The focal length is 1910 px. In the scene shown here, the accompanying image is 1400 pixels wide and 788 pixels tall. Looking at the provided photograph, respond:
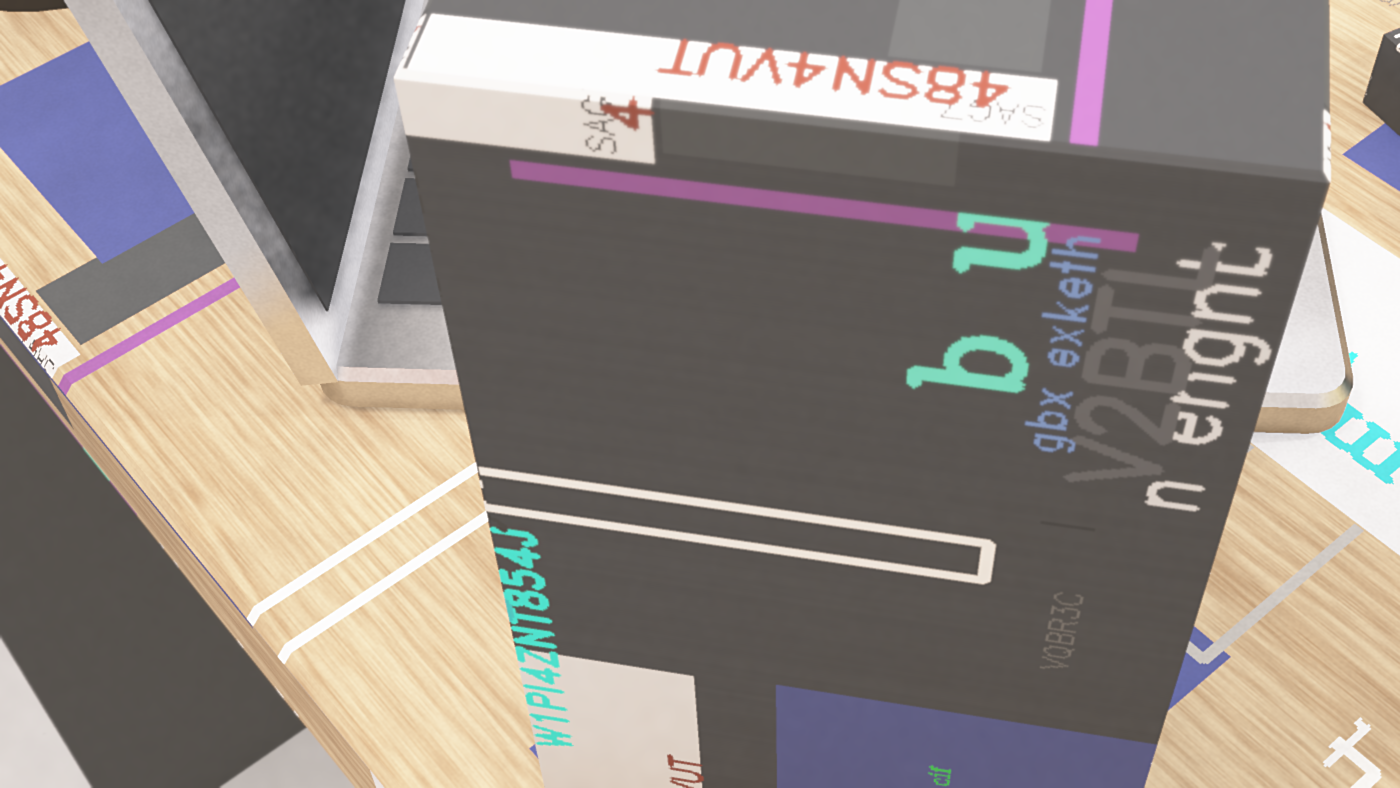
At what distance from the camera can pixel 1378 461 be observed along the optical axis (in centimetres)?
36.9

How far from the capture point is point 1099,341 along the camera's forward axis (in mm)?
214

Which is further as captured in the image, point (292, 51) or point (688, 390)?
point (292, 51)

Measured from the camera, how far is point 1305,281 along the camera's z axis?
383mm

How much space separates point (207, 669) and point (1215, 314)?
116.6 centimetres

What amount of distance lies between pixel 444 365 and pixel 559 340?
14.7cm

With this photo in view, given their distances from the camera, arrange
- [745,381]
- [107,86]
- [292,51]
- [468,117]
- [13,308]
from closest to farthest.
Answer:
[468,117], [745,381], [292,51], [13,308], [107,86]

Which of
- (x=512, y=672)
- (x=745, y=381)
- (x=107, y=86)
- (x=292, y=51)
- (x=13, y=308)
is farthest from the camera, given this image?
(x=107, y=86)

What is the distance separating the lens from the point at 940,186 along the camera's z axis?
0.200 metres

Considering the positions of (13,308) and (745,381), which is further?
(13,308)

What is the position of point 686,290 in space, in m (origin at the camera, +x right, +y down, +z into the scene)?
(-0.002, -0.012, 0.221)

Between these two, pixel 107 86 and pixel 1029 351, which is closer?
pixel 1029 351

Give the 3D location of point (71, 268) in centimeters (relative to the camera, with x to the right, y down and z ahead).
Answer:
(-13.6, -2.7, 41.4)

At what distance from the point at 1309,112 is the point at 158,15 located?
0.655 feet

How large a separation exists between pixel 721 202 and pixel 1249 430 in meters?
0.067

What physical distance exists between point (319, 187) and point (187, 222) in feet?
0.192

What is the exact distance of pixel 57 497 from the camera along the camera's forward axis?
1.096 metres

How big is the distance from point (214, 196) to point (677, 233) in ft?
0.496

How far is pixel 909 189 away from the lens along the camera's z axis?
20.2cm

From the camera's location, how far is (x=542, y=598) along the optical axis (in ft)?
0.923

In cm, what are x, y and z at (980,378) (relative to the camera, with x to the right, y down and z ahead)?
(3.3, -0.2, 22.3)

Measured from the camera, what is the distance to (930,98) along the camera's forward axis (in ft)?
0.650

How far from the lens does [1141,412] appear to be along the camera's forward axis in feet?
0.728
